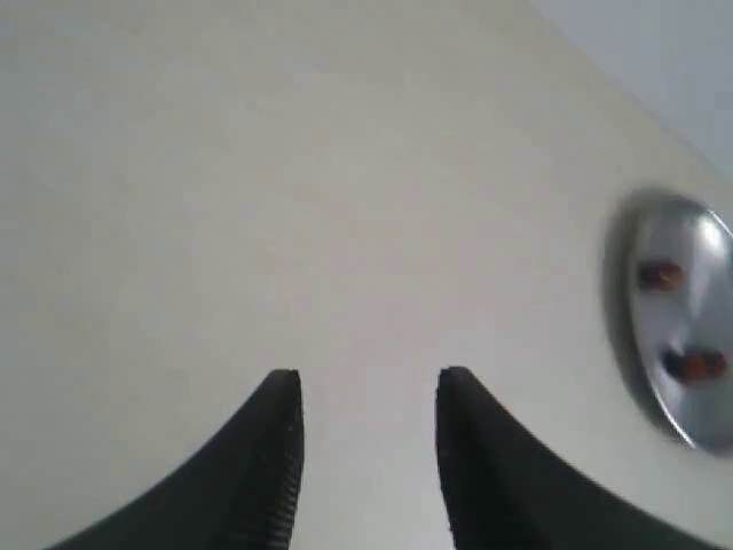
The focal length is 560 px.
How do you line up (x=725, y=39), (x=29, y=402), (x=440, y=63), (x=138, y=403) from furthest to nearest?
(x=725, y=39), (x=440, y=63), (x=138, y=403), (x=29, y=402)

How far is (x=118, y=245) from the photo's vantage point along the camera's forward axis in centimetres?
26.7

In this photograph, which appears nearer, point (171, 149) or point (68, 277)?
point (68, 277)

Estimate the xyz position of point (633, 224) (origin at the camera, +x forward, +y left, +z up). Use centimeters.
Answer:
(49.3, -23.3, 2.5)

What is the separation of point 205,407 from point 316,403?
0.199 feet

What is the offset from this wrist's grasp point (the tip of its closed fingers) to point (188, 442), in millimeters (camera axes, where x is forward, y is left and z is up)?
(150, 85, -57)

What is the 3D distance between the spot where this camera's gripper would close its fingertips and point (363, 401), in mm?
209

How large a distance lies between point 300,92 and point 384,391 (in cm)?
18.3

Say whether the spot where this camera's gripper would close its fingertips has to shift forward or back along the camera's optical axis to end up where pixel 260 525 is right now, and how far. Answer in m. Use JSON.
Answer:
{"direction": "back", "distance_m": 0.041}

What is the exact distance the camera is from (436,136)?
0.388m

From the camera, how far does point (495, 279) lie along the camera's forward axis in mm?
394

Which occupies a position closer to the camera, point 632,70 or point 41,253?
point 41,253

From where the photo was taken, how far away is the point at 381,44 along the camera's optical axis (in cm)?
37.5

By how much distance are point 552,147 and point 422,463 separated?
0.267 meters

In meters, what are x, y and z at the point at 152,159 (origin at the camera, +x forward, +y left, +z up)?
(0.282, 0.105, 0.046)

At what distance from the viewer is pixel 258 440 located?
0.087 meters

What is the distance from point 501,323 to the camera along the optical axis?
0.389 m

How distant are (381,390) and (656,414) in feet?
0.872

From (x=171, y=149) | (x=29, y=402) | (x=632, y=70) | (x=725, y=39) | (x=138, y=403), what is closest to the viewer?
(x=29, y=402)

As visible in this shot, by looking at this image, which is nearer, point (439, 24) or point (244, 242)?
point (244, 242)

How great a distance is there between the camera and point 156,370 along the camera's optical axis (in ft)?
0.877

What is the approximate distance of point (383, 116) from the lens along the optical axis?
1.199 ft

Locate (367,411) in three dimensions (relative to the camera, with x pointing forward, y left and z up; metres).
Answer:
(0.323, -0.001, -0.091)

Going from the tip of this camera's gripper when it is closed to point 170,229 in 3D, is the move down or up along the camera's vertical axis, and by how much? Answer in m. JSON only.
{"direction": "up", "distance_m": 0.045}

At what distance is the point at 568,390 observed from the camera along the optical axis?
1.352 feet

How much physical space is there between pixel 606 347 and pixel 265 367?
0.283m

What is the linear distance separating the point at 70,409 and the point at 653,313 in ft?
1.435
